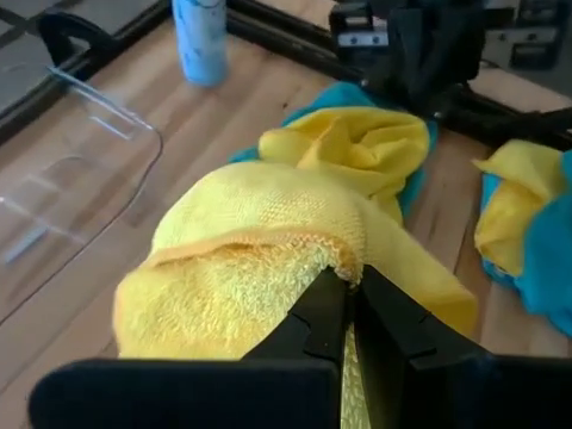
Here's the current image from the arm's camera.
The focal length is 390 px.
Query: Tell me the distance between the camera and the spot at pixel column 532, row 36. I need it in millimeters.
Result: Approx. 274 millimetres
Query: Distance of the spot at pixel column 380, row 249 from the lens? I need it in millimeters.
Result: Approx. 113 millimetres
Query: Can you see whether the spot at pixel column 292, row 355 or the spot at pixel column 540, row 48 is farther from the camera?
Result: The spot at pixel column 540, row 48
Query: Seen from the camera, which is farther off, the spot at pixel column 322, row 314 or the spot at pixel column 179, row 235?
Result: The spot at pixel column 179, row 235
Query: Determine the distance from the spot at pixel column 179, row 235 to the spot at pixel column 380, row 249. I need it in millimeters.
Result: Approx. 67 millimetres
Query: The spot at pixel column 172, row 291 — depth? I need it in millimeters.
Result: Approx. 121 millimetres
